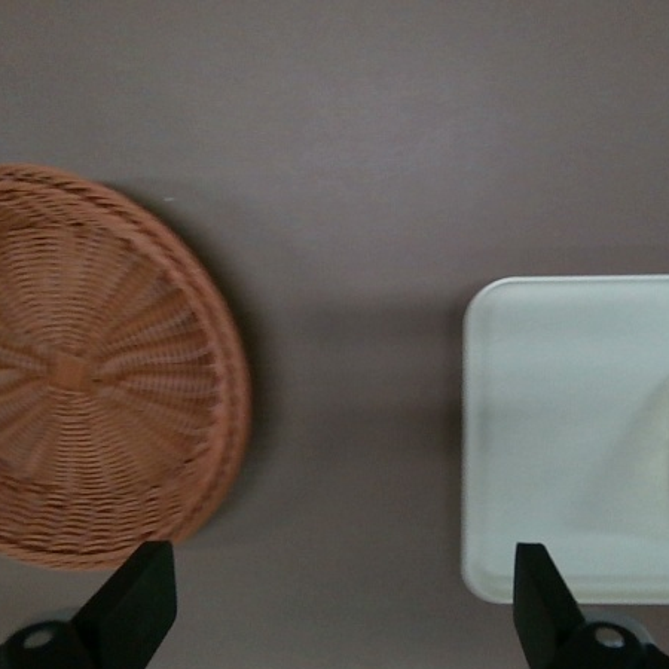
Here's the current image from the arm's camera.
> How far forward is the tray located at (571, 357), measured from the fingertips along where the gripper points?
26.8 centimetres.
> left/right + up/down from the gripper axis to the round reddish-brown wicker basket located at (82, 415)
22.9 centimetres left and 3.5 centimetres down.
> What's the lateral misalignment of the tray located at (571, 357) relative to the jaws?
14.6 centimetres right.
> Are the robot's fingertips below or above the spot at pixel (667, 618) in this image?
Above.
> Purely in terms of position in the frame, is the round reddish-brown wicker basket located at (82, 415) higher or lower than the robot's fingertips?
Higher.
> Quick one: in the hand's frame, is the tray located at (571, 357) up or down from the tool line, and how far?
1.3 centimetres up.
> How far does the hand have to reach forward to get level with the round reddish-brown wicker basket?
28.5 centimetres.
